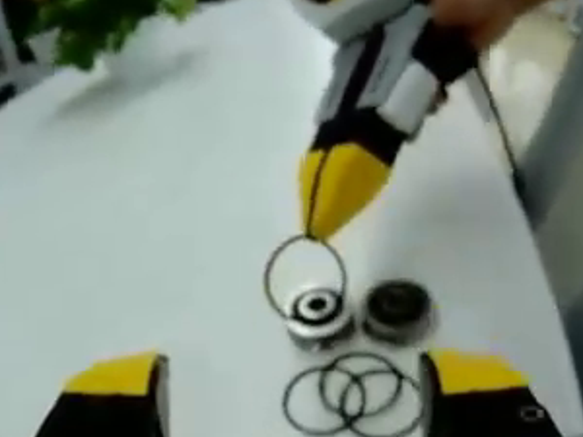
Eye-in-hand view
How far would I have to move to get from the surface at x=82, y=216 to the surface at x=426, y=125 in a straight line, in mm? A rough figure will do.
383 mm

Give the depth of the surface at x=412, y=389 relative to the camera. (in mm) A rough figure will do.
203 mm

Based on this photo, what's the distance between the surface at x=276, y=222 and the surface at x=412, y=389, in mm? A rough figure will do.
181 mm

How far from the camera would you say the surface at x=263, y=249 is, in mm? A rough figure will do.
317 mm

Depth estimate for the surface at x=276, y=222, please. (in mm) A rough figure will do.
340 mm

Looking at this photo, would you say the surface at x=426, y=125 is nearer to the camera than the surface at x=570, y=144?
no

